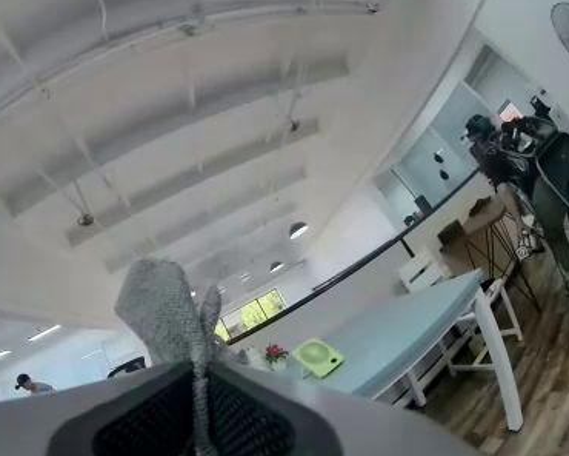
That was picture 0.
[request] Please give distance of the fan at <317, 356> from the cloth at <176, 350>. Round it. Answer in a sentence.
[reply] Measured in 3D, the distance from the fan at <317, 356> to the cloth at <176, 350> is 0.9 m.
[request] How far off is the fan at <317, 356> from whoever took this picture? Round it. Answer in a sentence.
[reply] The fan at <317, 356> has a depth from the camera of 0.8 m.
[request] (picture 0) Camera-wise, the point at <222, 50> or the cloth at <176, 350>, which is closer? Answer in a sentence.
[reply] Of the point at <222, 50> and the cloth at <176, 350>, the one in front from the camera's view is the cloth at <176, 350>.
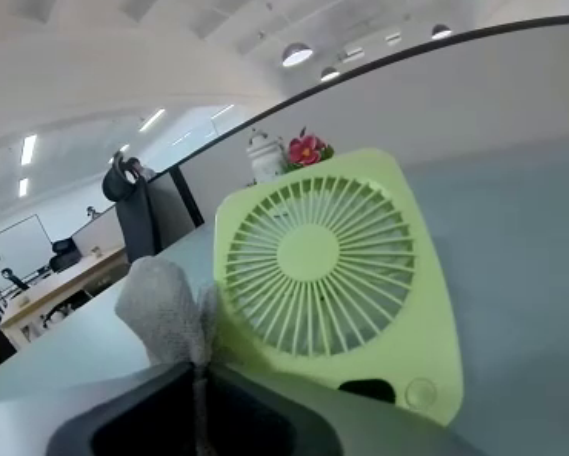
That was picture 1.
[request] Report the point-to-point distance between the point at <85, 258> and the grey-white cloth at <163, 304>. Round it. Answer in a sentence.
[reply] The vector from the point at <85, 258> to the grey-white cloth at <163, 304> has a length of 1.9 m.
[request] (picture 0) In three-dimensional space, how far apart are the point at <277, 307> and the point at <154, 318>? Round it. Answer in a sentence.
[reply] The Euclidean distance from the point at <277, 307> to the point at <154, 318> measures 6.8 m.
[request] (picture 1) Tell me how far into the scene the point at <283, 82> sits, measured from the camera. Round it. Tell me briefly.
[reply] The point at <283, 82> sits 5.6 m from the camera.
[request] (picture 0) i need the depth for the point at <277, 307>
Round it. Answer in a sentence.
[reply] The distance between the lens and the point at <277, 307> is 6.5 m.
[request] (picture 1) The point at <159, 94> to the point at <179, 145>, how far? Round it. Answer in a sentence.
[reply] Measured in 3D, the distance from the point at <159, 94> to the point at <179, 145> is 3.0 m.
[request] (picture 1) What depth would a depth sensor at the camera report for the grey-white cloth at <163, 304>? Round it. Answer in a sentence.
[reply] The distance between the lens and the grey-white cloth at <163, 304> is 0.1 m.
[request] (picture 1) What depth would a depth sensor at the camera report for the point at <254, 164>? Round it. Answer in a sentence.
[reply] The camera is separated from the point at <254, 164> by 0.5 m.
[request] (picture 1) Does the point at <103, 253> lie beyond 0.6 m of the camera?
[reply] Yes
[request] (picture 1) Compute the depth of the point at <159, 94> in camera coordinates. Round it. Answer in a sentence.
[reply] The camera is separated from the point at <159, 94> by 2.6 m.
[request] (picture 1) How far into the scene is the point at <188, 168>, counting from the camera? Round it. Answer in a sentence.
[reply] Judging by eye, the point at <188, 168> is 0.8 m from the camera.
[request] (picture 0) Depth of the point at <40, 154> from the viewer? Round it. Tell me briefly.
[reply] The point at <40, 154> is at a depth of 1.5 m.
